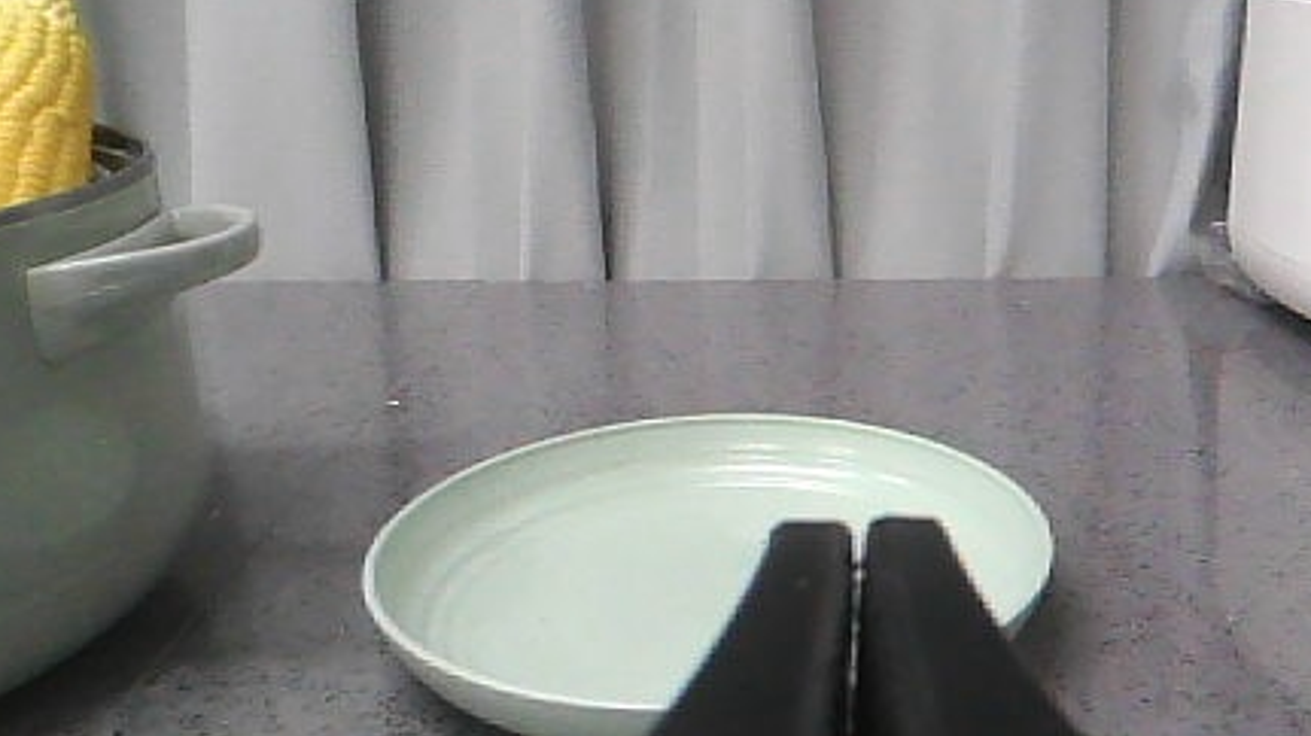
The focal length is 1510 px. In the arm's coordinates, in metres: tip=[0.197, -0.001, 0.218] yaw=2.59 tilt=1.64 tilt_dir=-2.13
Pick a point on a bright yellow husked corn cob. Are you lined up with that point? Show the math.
Bright yellow husked corn cob: at (4, 132)
Spot straight below the gripper: below the image
Error right in the image ≈ -0.241 m
Error up in the image ≈ 0.325 m
Image right, in the arm's axes = (cos(yaw), sin(yaw)) = (cos(2.59), sin(2.59)) = (-0.852, 0.524)
Image up, in the arm's axes = (-sin(yaw), cos(yaw)) = (-0.524, -0.852)
Move = error right × image right + error up × image up = -0.241 × (-0.852, 0.524) + 0.325 × (-0.524, -0.852) = (0.035, -0.403) m
New position = tip + move = (0.197, -0.001) + (0.035, -0.403) = (0.232, -0.404) m
Length of the move = √(0.035² + (-0.403)²) = 0.405 m
Lined up (within 0.02 m)? 0.405 ≥ 0.02, so no
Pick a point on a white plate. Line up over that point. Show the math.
White plate: at (567, 576)
Spot straight below the gripper: below the image
Error right in the image ≈ -0.087 m
Error up in the image ≈ 0.306 m
Image right, in the arm's axes = (cos(yaw), sin(yaw)) = (cos(2.59), sin(2.59)) = (-0.852, 0.524)
Image up, in the arm's axes = (-sin(yaw), cos(yaw)) = (-0.524, -0.852)
Move = error right × image right + error up × image up = -0.087 × (-0.852, 0.524) + 0.306 × (-0.524, -0.852) = (-0.086, -0.306) m
New position = tip + move = (0.197, -0.001) + (-0.086, -0.306) = (0.111, -0.307) m
Length of the move = √((-0.086)² + (-0.306)²) = 0.318 m
Already lined up (within 0.02 m)? 0.318 ≥ 0.02, so no
